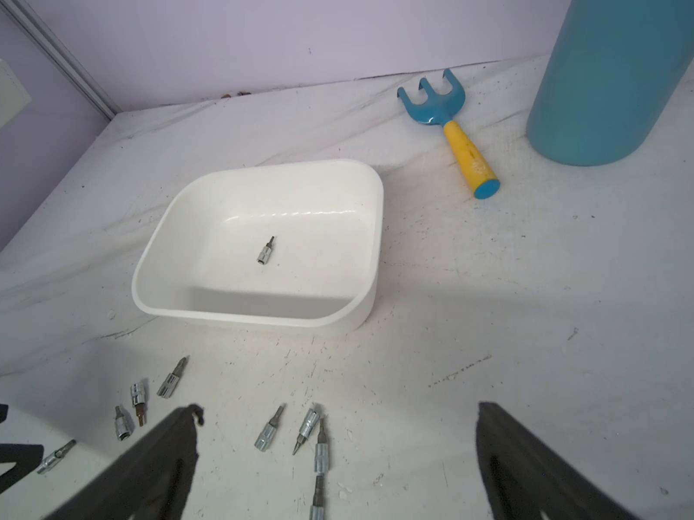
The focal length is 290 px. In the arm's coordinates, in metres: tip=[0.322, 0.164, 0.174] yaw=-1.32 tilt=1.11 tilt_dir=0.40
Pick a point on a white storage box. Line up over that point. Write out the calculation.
White storage box: at (312, 204)
Spot straight below the gripper: (391, 455)
Gap right in the picture ≈ -0.064 m
Gap up in the picture ≈ 0.231 m
Picture right, in the arm's axes = (cos(yaw), sin(yaw)) = (cos(-1.32), sin(-1.32)) = (0.248, -0.969)
Picture up, in the arm's axes = (-sin(yaw), cos(yaw)) = (0.969, 0.248)
Move = gap right × picture right + gap up × picture up = -0.064 × (0.248, -0.969) + 0.231 × (0.969, 0.248) = (0.208, 0.119) m
Goal = tip + move = (0.322, 0.164) + (0.208, 0.119) = (0.530, 0.283) m
Length of the move = √(0.208² + 0.119²) = 0.240 m
Lined up before the move (within 0.02 m)? 0.240 ≥ 0.02, so no
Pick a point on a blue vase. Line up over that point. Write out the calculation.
Blue vase: at (628, 44)
Spot straight below the gripper: (391, 455)
Gap right in the picture ≈ 0.206 m
Gap up in the picture ≈ 0.223 m
Picture right, in the arm's axes = (cos(yaw), sin(yaw)) = (cos(-1.32), sin(-1.32)) = (0.248, -0.969)
Picture up, in the arm's axes = (-sin(yaw), cos(yaw)) = (0.969, 0.248)
Move = gap right × picture right + gap up × picture up = 0.206 × (0.248, -0.969) + 0.223 × (0.969, 0.248) = (0.267, -0.144) m
Goal = tip + move = (0.322, 0.164) + (0.267, -0.144) = (0.589, 0.020) m
Length of the move = √(0.267² + (-0.144)²) = 0.303 m
Lined up before the move (within 0.02 m)? 0.303 ≥ 0.02, so no
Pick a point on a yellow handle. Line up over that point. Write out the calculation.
Yellow handle: at (480, 177)
Spot straight below the gripper: (391, 455)
Gap right in the picture ≈ 0.115 m
Gap up in the picture ≈ 0.214 m
Picture right, in the arm's axes = (cos(yaw), sin(yaw)) = (cos(-1.32), sin(-1.32)) = (0.248, -0.969)
Picture up, in the arm's axes = (-sin(yaw), cos(yaw)) = (0.969, 0.248)
Move = gap right × picture right + gap up × picture up = 0.115 × (0.248, -0.969) + 0.214 × (0.969, 0.248) = (0.236, -0.058) m
Goal = tip + move = (0.322, 0.164) + (0.236, -0.058) = (0.558, 0.106) m
Length of the move = √(0.236² + (-0.058)²) = 0.243 m
Lined up before the move (within 0.02 m)? 0.243 ≥ 0.02, so no
